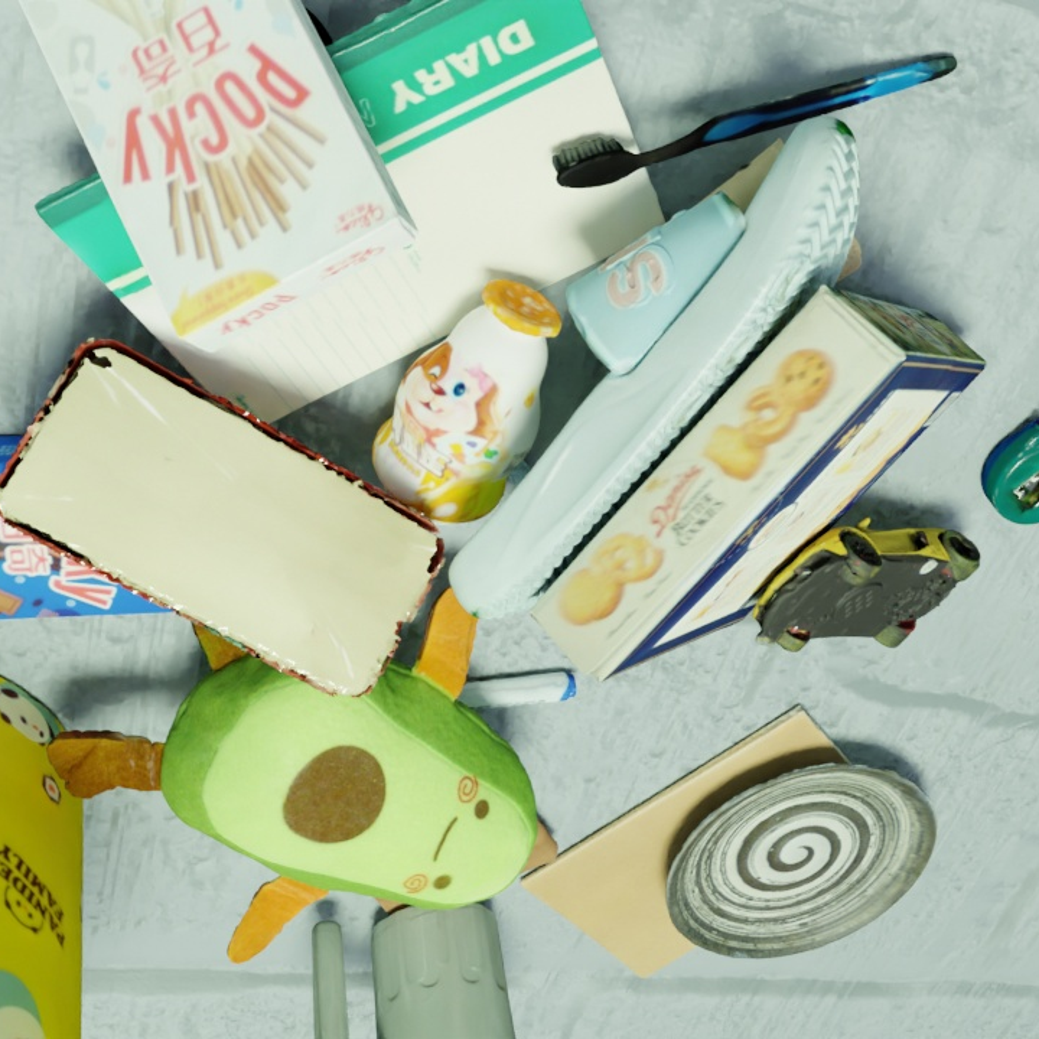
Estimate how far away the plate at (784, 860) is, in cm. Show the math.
Edge pixels: (668, 913), (931, 806)
Real size ≈ 17.9 cm
Apparent size = √((931 − 668)² + (913 − 806)²) = 284 px
Focal length ≈ 1320 px
Distance = focal length × real size ÷ apparent size = 1320 × 17.9 ÷ 284 = 83.2 cm
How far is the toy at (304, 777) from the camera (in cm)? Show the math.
Edge pixels: (47, 747), (474, 641)
Real size ≈ 21.6 cm
Apparent size = √((474 − 47)² + (747 − 641)²) = 440 px
Distance = focal length × real size ÷ apparent size = 1320 × 21.6 ÷ 440 = 64.8 cm
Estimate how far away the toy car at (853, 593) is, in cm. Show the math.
Edge pixels: (767, 584), (971, 575)
Real size ≈ 10.3 cm
Apparent size = √((971 − 767)² + (584 − 575)²) = 204 px
Distance = focal length × real size ÷ apparent size = 1320 × 10.3 ÷ 204 = 66.6 cm
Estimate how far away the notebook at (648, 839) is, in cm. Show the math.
Edge pixels: (572, 924), (845, 755)
Real size ≈ 20.3 cm
Apparent size = √((845 − 572)² + (924 − 755)²) = 321 px
Distance = focal length × real size ÷ apparent size = 1320 × 20.3 ÷ 321 = 83.5 cm
